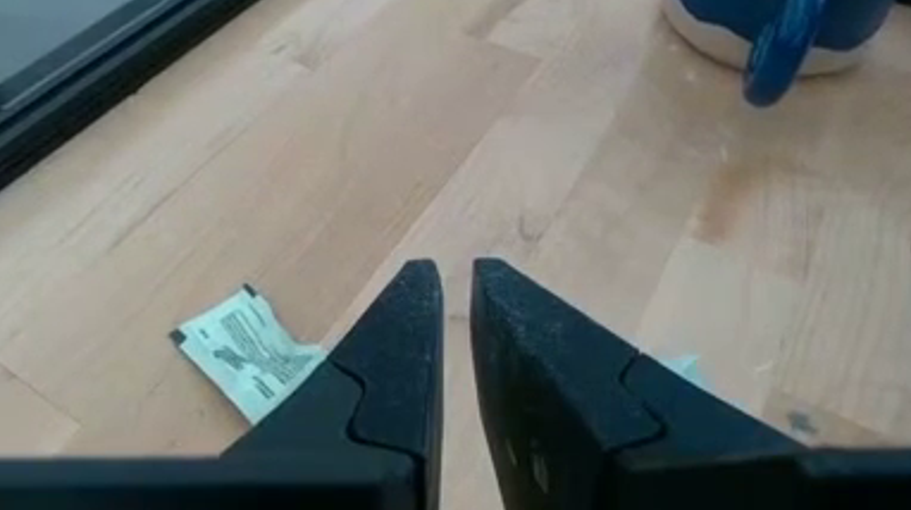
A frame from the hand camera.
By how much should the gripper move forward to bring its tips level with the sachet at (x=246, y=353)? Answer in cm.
Approximately 13.1 cm.
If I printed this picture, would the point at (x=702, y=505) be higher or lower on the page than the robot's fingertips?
Lower.
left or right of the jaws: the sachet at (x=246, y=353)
Left.
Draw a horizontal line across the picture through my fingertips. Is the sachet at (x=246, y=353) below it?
Yes.
